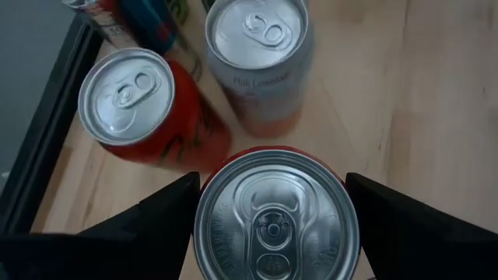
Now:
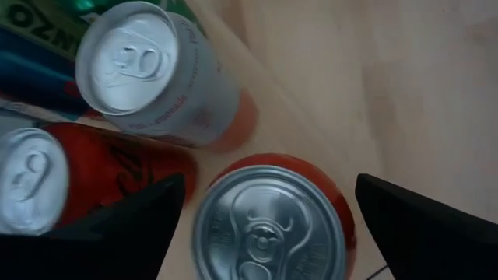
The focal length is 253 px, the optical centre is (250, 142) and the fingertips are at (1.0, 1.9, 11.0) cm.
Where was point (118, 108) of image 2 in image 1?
[226, 58]
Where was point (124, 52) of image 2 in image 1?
[254, 19]
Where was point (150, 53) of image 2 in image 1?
[276, 28]
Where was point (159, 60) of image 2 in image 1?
[284, 36]
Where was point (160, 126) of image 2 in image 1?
[256, 89]
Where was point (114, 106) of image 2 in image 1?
[223, 55]
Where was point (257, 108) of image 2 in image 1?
[301, 114]
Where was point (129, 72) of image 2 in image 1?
[253, 36]
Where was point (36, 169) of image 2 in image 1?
[141, 86]
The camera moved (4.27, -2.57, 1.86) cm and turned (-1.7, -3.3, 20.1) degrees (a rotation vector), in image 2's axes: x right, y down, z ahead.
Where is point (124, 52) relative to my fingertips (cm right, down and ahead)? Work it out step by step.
Same point in image 1: (254, 19)
Lens distortion: small
With the camera's turn undone = (254, 19) rotated by (1.7, 3.3, -20.1) degrees = (224, 14)
Parallax in x = 224 - 124 = 100 px
Pixels from centre = 224 - 250 = -26 px
Depth = (focal length × move right - pixels from centre × move ahead) / parallax = (253 × 4.27 - (-26) × 1.86) / 100 = (1080.31 - (-48.36)) / 100 = 1128.67 / 100 = 11.3 cm
Right of the camera = (x - centre x) × depth / focal length = (124 - 250) × 11.3 / 253 = -5.6 cm
Down from the camera = (y - centre y) × depth / focal length = (52 - 142) × 11.3 / 253 = -4.0 cm
From the fingertips = (right, down, depth) - fingertips = (-5.6, -4.0, 11.3) - (1.0, 1.9, 11.0) = (-6.6, -5.9, 0.3) cm
Between the fingers? no
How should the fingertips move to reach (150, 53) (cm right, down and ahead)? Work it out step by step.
Same point in image 1: (276, 28)
Lens distortion: small
With the camera's turn undone = (276, 28) rotated by (1.7, 3.3, -20.1) degrees = (248, 14)
Parallax in x = 248 - 150 = 98 px
Pixels from centre = 248 - 250 = -2 px
Depth = (focal length × move right - pixels from centre × move ahead) / parallax = (253 × 4.27 - (-2) × 1.86) / 98 = (1080.31 - (-3.72)) / 98 = 1084.03 / 98 = 11.1 cm
Right of the camera = (x - centre x) × depth / focal length = (150 - 250) × 11.1 / 253 = -4.4 cm
Down from the camera = (y - centre y) × depth / focal length = (53 - 142) × 11.1 / 253 = -3.9 cm
From the fingertips = (right, down, depth) - fingertips = (-4.4, -3.9, 11.1) - (1.0, 1.9, 11.0) = (-5.4, -5.8, 0.1) cm
Between the fingers? no
